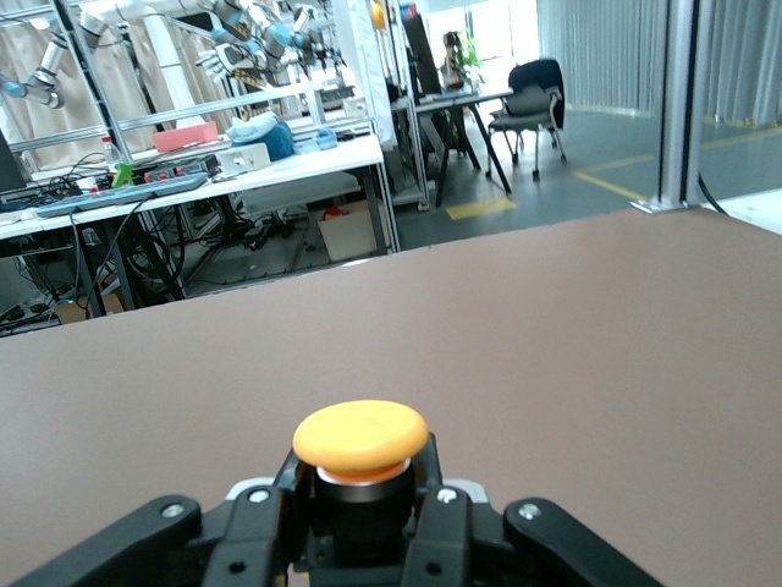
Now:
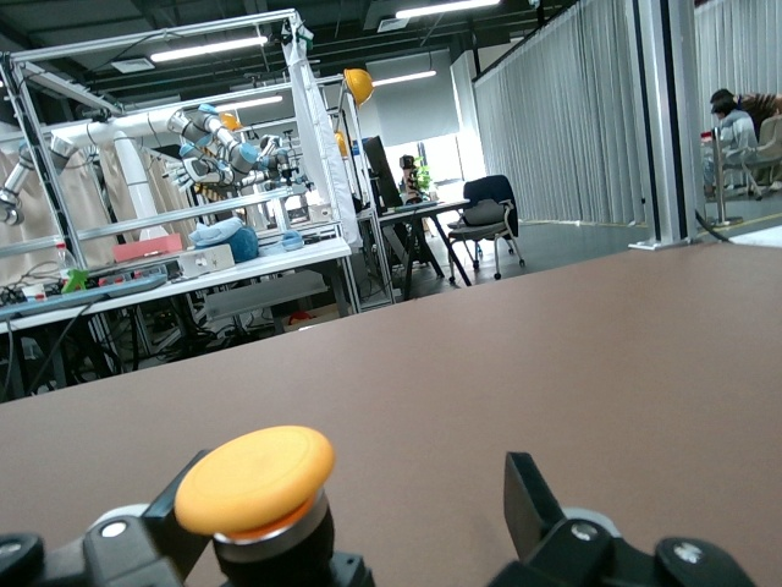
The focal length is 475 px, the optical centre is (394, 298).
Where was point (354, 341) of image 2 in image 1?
[374, 292]
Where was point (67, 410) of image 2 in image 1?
[152, 335]
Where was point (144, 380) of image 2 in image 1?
[206, 309]
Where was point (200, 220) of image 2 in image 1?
[237, 111]
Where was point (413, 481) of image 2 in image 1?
hidden
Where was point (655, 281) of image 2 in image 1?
[635, 256]
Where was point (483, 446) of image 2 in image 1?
[451, 409]
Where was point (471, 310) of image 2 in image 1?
[474, 267]
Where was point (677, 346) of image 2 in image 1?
[619, 334]
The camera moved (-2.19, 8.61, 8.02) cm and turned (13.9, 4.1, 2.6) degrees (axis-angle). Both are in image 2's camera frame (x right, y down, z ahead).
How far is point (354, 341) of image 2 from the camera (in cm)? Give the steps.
In image 1: (374, 292)
Lens distortion: small
Without the rotation = (374, 292) rotated by (-13.9, -4.1, -2.6) degrees = (341, 411)
Parallax in y = 411 − 341 = 70 px
Pixels from centre = 411 − 298 = 113 px
Depth = (focal length × move down − pixels from centre × move ahead) ÷ parallax = (475 × 8.61 − 113 × 8.02) ÷ 70 = (4089.75 − 906.26) ÷ 70 = 3183.49 ÷ 70 = 45.5 cm
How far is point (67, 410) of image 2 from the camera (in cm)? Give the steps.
In image 1: (152, 335)
Lens distortion: small
Without the rotation = (152, 335) rotated by (-13.9, -4.1, -2.6) degrees = (97, 473)
Parallax in y = 473 − 410 = 63 px
Pixels from centre = 473 − 298 = 175 px
Depth = (focal length × move down − pixels from centre × move ahead) ÷ parallax = (475 × 8.61 − 175 × 8.02) ÷ 63 = (4089.75 − 1403.5) ÷ 63 = 2686.25 ÷ 63 = 42.6 cm
